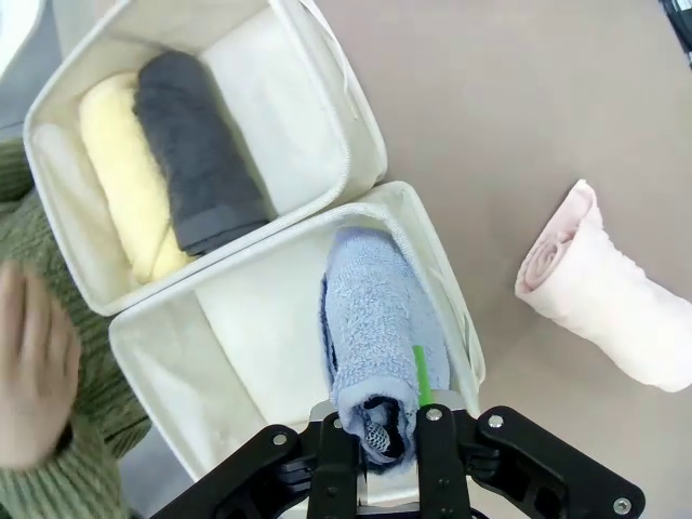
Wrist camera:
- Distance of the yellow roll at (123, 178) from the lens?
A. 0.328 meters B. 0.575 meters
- A
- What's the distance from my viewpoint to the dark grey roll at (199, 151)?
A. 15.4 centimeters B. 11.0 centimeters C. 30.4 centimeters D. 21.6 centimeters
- C
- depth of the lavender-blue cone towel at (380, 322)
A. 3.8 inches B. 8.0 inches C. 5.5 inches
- C
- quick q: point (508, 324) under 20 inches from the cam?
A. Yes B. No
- A
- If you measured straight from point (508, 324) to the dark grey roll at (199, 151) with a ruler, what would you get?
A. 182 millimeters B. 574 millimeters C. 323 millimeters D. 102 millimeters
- C
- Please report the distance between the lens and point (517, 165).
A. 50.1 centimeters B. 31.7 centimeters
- B
